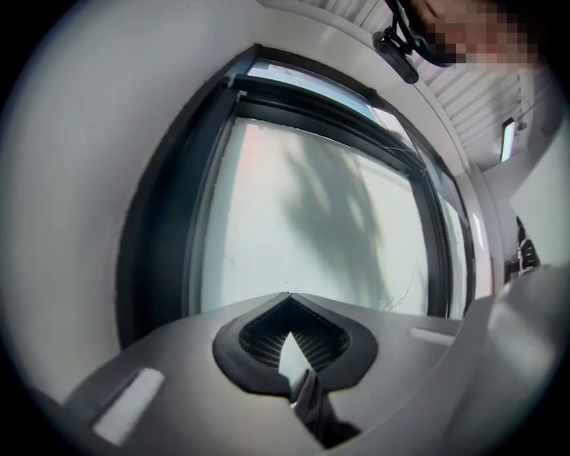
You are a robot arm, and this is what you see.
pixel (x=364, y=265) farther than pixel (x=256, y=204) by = 1.8 inches
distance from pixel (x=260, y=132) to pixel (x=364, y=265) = 17.6 inches
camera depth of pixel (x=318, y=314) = 2.8 inches
